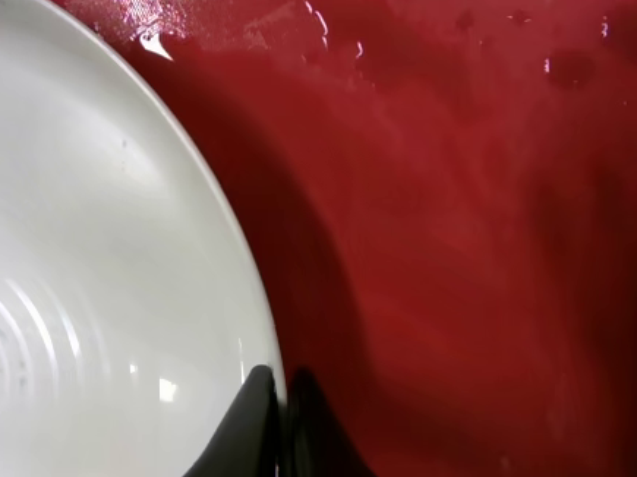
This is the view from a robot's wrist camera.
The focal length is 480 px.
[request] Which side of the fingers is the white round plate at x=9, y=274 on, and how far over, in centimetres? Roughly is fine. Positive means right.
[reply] -6
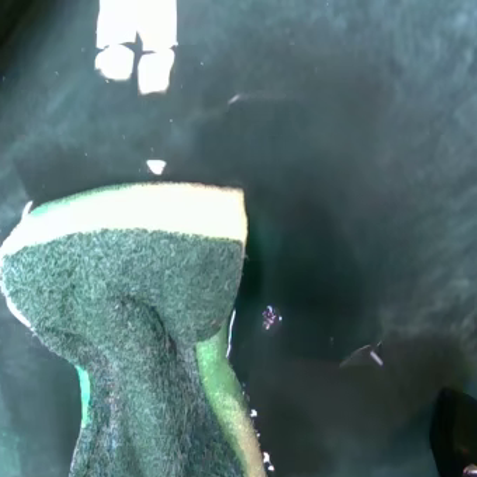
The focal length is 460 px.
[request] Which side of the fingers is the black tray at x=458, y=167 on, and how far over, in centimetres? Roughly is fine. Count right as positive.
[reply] 6
